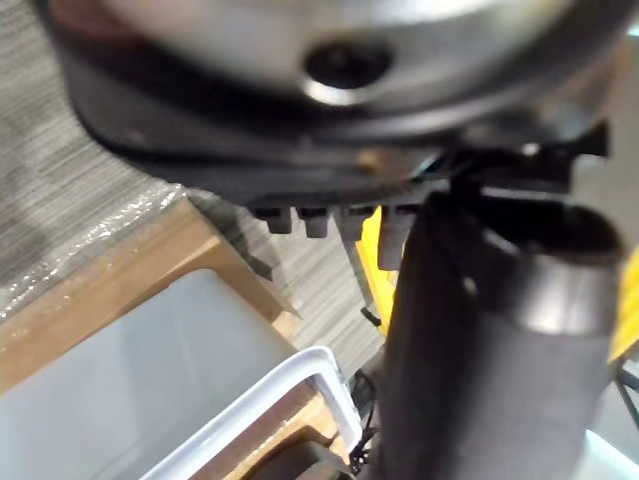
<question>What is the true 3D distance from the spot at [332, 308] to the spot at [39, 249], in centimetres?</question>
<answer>Around 95.0 cm</answer>
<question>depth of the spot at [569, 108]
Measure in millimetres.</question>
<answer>Around 47 mm</answer>
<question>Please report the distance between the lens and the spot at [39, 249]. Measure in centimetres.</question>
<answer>Around 62.6 cm</answer>
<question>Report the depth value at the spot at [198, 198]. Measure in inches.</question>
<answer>Around 27.3 in</answer>
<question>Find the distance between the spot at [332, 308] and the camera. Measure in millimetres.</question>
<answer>Around 1300 mm</answer>
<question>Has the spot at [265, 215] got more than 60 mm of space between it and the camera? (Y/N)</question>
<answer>Y</answer>
